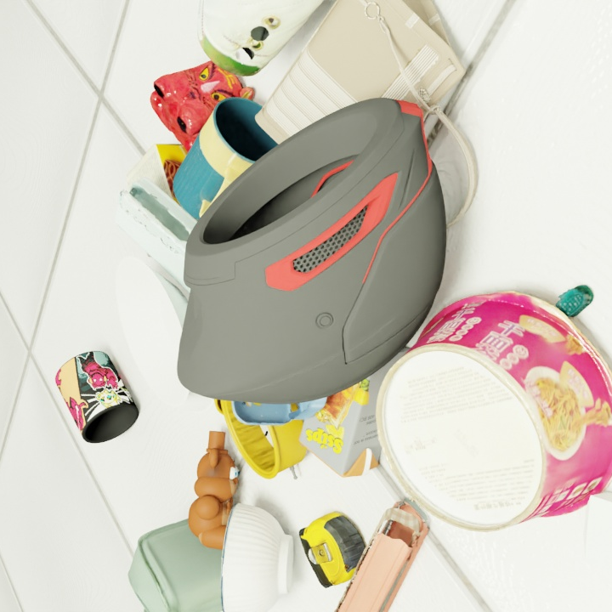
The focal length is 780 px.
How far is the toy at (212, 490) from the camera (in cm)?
88.8
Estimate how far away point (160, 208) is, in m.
0.858
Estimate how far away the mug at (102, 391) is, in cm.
108.7
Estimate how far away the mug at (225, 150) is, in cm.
77.5
